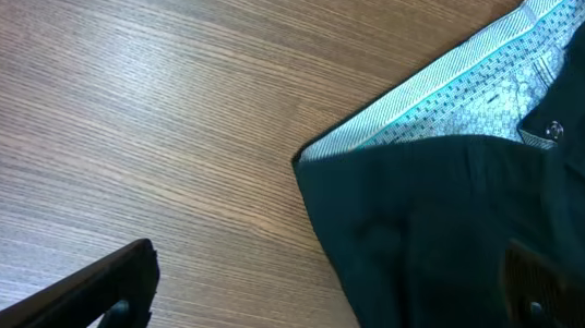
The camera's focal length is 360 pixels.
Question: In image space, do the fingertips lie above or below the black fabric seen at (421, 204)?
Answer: below

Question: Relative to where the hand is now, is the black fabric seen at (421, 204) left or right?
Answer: right

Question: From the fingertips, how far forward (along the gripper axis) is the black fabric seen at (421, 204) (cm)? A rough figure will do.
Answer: 14 cm

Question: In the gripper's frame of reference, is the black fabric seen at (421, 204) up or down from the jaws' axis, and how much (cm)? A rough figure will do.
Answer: down by 9 cm

